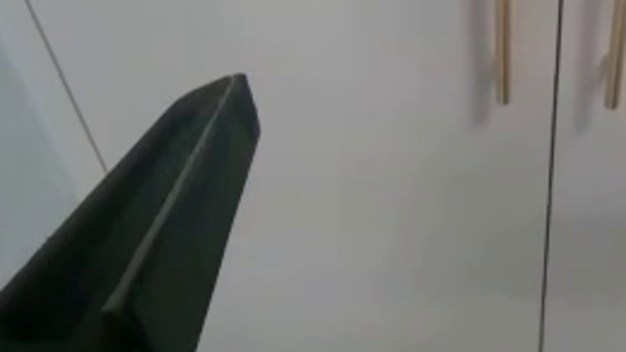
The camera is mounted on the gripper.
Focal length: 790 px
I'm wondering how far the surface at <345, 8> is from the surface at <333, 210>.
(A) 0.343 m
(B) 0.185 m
(B)
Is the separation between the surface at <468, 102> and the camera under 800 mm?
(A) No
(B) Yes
(B)
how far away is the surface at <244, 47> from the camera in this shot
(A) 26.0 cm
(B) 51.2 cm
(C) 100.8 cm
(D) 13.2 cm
(B)
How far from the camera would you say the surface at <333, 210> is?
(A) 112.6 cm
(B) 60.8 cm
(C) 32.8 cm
(B)
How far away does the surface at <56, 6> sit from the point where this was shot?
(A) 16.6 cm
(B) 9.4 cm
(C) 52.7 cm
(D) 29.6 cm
(C)
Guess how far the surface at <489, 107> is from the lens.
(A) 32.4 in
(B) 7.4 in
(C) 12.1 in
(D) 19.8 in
(D)
